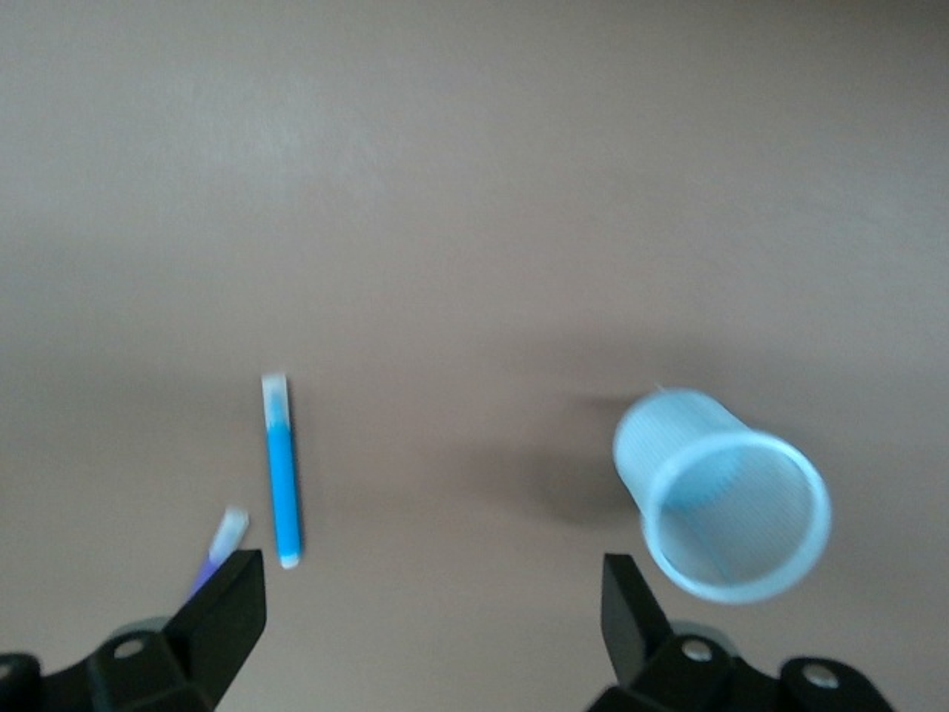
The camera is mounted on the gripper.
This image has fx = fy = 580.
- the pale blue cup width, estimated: 3 in
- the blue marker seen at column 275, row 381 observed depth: 15 in
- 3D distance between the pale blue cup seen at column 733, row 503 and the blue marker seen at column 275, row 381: 12 in
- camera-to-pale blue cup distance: 14 in
